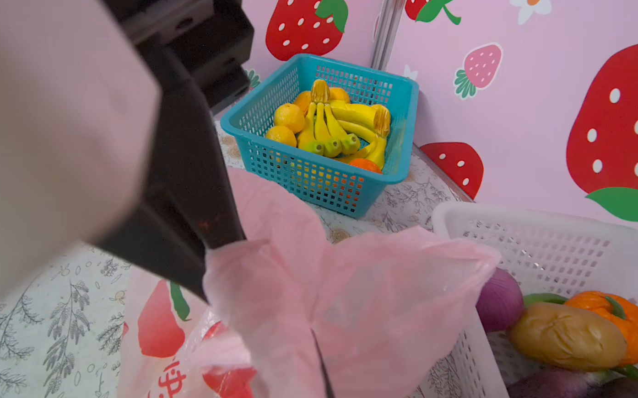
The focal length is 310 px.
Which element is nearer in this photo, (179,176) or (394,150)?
(179,176)

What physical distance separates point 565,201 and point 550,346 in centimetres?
21.7

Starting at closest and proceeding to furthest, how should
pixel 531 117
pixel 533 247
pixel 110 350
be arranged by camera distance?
pixel 110 350, pixel 533 247, pixel 531 117

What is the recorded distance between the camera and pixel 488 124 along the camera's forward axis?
0.533 metres

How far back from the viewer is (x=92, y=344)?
0.295m

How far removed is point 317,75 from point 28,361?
609 mm

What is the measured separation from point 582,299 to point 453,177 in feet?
0.936

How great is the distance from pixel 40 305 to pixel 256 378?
1.225 feet

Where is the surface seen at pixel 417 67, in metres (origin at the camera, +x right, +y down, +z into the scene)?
(0.205, -0.263, 0.650)

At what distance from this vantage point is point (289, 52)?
25.54 inches

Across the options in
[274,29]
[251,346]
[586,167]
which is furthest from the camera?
[274,29]

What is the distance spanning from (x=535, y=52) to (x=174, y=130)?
21.30 inches

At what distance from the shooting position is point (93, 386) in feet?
0.898

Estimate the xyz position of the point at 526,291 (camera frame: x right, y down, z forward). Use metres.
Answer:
(0.256, 0.105, 0.415)

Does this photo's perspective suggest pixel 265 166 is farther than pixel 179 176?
Yes

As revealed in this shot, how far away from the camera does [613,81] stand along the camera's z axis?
38.3 cm

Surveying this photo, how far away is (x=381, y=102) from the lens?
65.8 centimetres

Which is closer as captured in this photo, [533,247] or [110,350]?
[110,350]

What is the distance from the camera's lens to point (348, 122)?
24.48 inches

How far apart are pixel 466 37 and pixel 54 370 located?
0.699m

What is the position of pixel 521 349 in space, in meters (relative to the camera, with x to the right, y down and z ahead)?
(0.203, 0.140, 0.342)

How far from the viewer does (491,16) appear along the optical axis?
0.494 m

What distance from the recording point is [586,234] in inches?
14.92
